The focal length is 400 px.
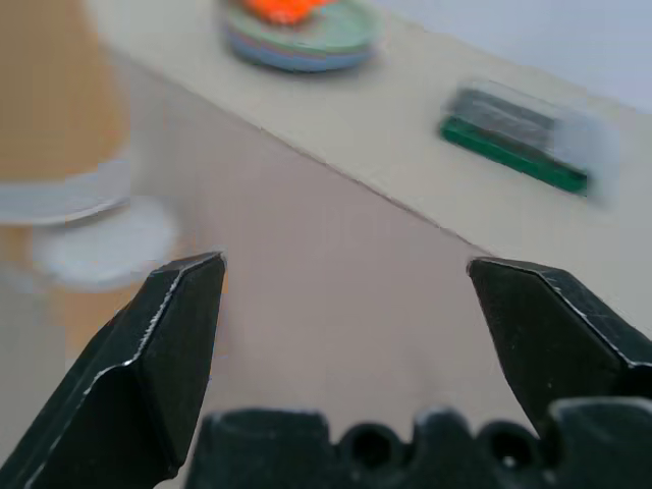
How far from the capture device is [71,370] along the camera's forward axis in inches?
2.21

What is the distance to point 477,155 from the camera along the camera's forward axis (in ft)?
1.372

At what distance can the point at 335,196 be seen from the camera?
34.0 cm

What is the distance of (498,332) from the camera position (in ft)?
0.293

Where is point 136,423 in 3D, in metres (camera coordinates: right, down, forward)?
(-0.028, 0.027, 0.060)

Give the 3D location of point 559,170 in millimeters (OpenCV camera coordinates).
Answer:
(233, -70, 391)

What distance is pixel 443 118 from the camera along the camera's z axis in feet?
1.530

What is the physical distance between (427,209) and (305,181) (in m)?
0.108

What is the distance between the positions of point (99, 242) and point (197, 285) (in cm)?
9.7

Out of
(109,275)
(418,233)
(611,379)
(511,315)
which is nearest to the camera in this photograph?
(611,379)

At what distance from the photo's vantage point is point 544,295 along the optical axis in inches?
2.83

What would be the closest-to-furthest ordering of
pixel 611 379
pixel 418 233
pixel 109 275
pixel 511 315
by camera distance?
pixel 611 379
pixel 511 315
pixel 109 275
pixel 418 233

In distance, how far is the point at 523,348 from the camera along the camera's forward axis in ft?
0.260

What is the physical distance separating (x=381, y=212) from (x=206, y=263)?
26.0 centimetres

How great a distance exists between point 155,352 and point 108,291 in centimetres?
10.1

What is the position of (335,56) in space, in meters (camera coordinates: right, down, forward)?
(0.016, -0.205, 0.444)

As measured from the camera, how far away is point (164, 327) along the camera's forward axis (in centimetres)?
6.4

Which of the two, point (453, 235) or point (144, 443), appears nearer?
point (144, 443)

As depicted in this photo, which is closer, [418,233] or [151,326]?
[151,326]

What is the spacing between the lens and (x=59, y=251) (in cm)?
14.9

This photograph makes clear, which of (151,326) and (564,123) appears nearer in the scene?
(151,326)

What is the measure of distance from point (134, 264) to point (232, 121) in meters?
0.271

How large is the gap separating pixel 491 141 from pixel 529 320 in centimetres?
37.6
